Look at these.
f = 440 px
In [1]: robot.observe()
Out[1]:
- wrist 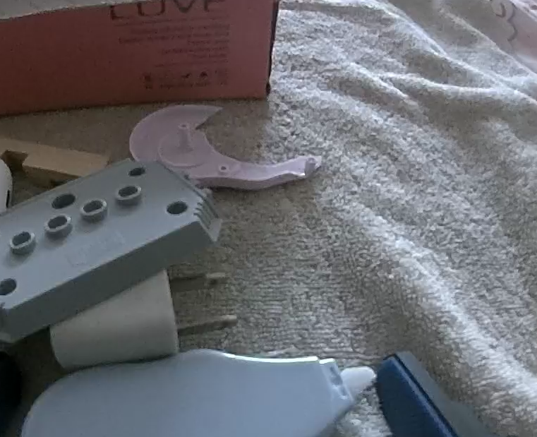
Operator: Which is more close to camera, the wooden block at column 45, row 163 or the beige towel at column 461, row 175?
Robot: wooden block
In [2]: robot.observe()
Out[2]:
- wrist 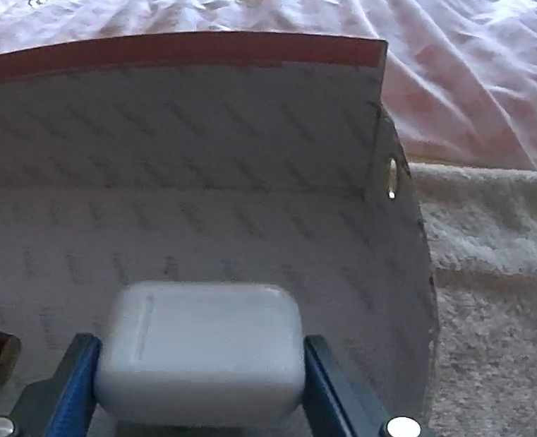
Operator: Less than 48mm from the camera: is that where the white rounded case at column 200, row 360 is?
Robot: No
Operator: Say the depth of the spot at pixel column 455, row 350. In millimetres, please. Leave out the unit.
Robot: 164
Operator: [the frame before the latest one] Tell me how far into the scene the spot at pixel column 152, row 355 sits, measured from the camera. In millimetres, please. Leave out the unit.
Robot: 91
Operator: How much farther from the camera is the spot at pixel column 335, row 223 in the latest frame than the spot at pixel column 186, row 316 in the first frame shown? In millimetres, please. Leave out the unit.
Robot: 98
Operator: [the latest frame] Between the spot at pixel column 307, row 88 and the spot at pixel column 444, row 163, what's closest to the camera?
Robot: spot at pixel column 307, row 88
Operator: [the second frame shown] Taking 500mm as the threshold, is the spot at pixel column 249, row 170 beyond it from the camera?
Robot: No
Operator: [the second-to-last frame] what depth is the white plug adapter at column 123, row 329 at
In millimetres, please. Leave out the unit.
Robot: 86
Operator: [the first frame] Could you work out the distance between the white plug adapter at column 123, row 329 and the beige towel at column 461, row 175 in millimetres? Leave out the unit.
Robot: 144
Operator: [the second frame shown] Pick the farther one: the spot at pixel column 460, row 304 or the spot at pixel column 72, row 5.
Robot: spot at pixel column 72, row 5
